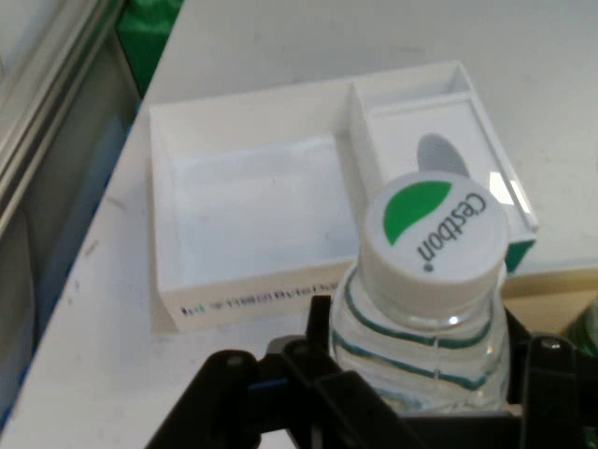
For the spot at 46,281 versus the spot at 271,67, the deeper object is the spot at 46,281.
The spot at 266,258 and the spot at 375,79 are 0.20 m apart.
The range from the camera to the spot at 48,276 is 0.90 m.
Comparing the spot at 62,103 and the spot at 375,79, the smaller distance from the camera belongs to the spot at 375,79.
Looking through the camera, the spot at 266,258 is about 0.52 m away.
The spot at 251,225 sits 0.54 m from the camera.
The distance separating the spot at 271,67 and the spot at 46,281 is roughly 0.51 m.
